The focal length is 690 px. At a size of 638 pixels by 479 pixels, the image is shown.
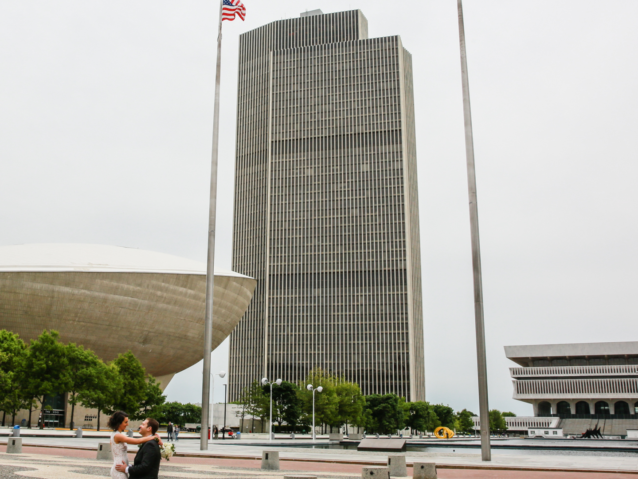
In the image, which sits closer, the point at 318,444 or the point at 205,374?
the point at 205,374

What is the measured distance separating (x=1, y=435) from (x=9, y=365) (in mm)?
17293

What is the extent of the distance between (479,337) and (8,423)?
63088mm

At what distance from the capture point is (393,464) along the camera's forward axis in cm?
1862

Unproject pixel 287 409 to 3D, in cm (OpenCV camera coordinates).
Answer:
(-345, 1735, 7217)

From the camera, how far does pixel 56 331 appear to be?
65.1 m

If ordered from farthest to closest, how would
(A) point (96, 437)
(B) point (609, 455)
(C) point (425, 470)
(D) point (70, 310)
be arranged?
(D) point (70, 310)
(A) point (96, 437)
(B) point (609, 455)
(C) point (425, 470)

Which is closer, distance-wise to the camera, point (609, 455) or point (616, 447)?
point (609, 455)

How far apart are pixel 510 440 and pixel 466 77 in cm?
5099

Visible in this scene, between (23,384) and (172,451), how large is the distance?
2173 inches

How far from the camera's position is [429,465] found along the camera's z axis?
15501mm

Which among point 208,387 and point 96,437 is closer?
point 208,387

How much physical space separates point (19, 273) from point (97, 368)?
62.7 feet

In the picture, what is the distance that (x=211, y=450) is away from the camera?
103 ft

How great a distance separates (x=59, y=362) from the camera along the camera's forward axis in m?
58.9

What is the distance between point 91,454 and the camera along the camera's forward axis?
26.8 metres

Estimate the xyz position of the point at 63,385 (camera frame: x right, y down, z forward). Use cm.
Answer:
(-2243, 1283, 5895)

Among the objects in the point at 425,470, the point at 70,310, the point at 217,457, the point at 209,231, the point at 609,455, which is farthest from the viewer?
the point at 70,310

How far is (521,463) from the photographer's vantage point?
27.4 meters

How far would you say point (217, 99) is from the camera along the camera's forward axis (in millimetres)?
33222

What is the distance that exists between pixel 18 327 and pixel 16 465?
62184 mm

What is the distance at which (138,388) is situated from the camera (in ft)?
204

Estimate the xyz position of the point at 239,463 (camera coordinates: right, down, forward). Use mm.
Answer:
(-2782, 7647, 23941)
